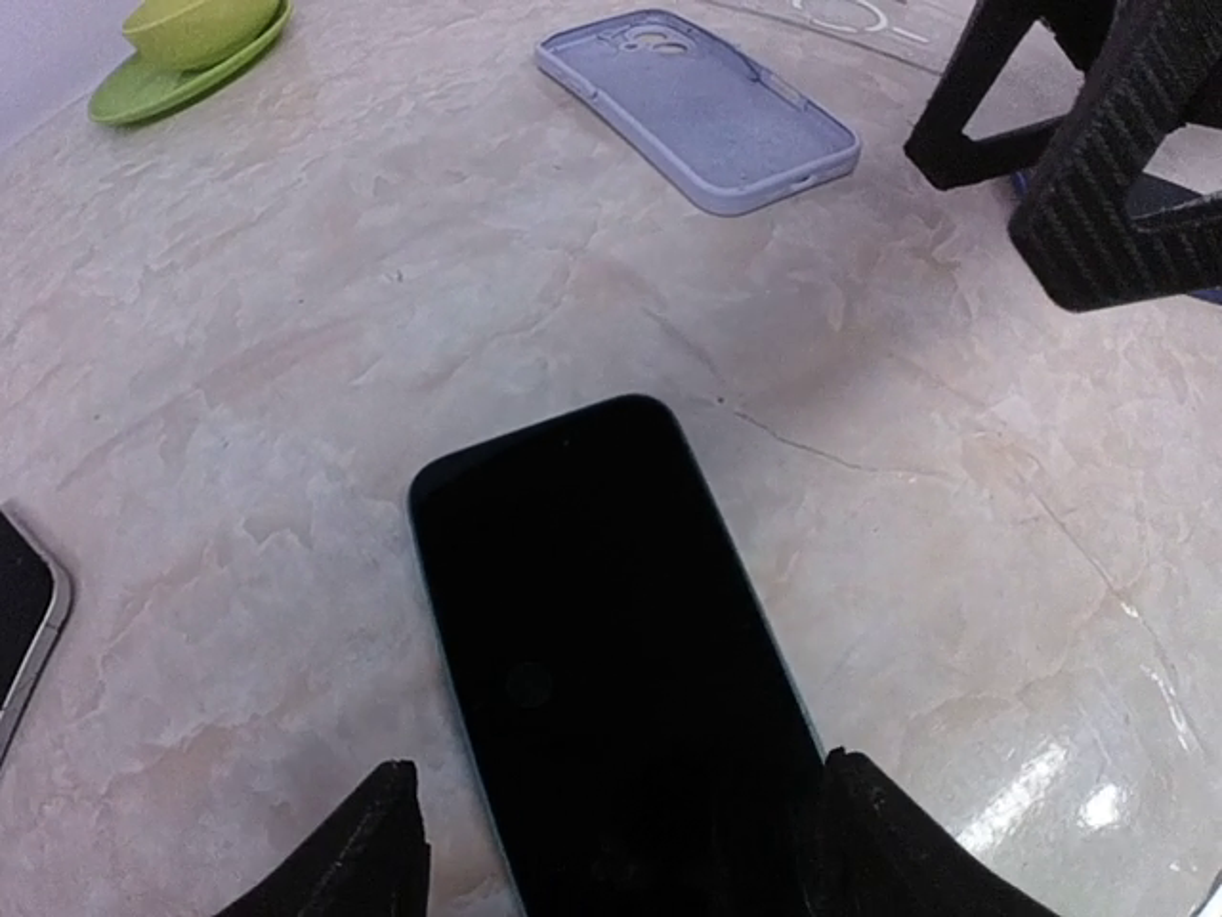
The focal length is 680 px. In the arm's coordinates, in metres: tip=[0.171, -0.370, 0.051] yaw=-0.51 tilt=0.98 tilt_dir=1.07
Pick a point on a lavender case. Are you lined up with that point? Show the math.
Lavender case: at (711, 115)
Spot straight below the gripper: (626, 798)
Error right in the image ≈ 0.041 m
Error up in the image ≈ 0.241 m
Image right, in the arm's axes = (cos(yaw), sin(yaw)) = (cos(-0.51), sin(-0.51)) = (0.873, -0.488)
Image up, in the arm's axes = (-sin(yaw), cos(yaw)) = (0.488, 0.873)
Move = error right · image right + error up · image up = 0.041 · (0.873, -0.488) + 0.241 · (0.488, 0.873) = (0.153, 0.190) m
Target = tip + move = (0.171, -0.370) + (0.153, 0.190) = (0.324, -0.180) m
Distance to move = √(0.153² + 0.190²) = 0.244 m
Lined up (within 0.02 m)? 0.244 ≥ 0.02, so no
